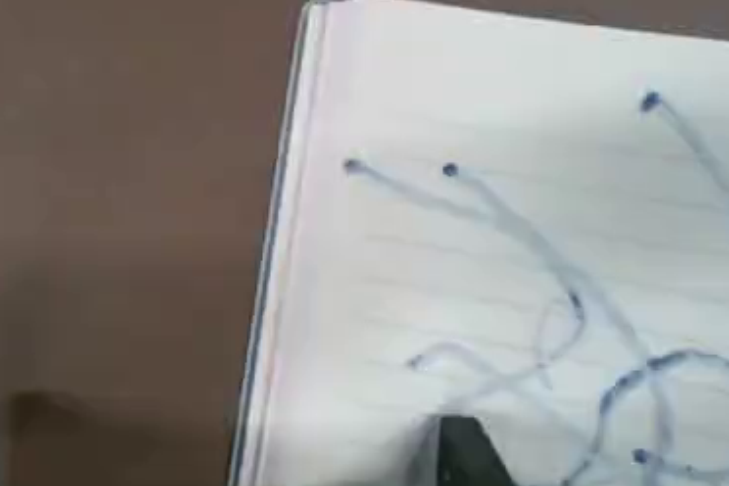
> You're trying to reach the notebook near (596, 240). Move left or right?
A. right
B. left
A
